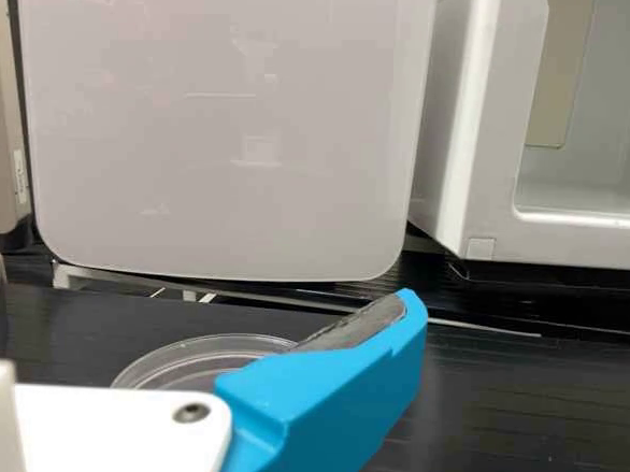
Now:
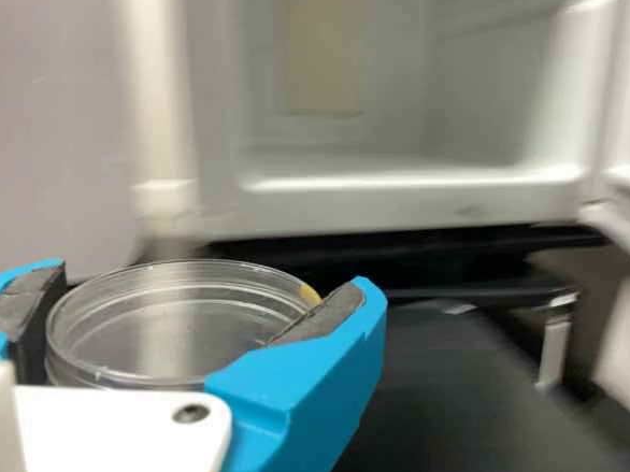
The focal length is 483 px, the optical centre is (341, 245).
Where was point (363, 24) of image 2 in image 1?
[591, 69]
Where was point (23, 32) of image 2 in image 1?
[360, 82]
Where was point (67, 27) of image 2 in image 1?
[392, 79]
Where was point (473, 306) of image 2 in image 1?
out of view
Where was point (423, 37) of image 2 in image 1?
out of view
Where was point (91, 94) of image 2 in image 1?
[398, 133]
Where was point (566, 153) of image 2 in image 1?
out of view
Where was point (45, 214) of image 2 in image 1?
[343, 228]
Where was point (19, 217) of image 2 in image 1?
[324, 229]
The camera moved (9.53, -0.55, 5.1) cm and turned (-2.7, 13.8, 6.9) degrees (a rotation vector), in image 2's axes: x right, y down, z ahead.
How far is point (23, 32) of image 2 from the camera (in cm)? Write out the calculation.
In image 1: (360, 82)
Lens distortion: small
With the camera's turn undone = (360, 82) rotated by (2.7, -13.8, -6.9) degrees = (220, 58)
Shift in x = 220 − 23 = 197 px
Pixels from centre = 220 − 341 = -121 px
Depth = (focal length × move right − pixels from centre × move ahead) / shift = (483 × 9.53 − (-121) × 5.1) / 197 = (4602.99 − (-617.1)) / 197 = 5220.09 / 197 = 26.5 cm
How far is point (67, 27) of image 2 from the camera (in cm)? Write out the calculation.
In image 1: (392, 79)
Lens distortion: small
With the camera's turn undone = (392, 79) rotated by (2.7, -13.8, -6.9) degrees = (253, 54)
Shift in x = 253 − 67 = 186 px
Pixels from centre = 253 − 341 = -88 px
Depth = (focal length × move right − pixels from centre × move ahead) / shift = (483 × 9.53 − (-88) × 5.1) / 186 = (4602.99 − (-448.8)) / 186 = 5051.79 / 186 = 27.2 cm
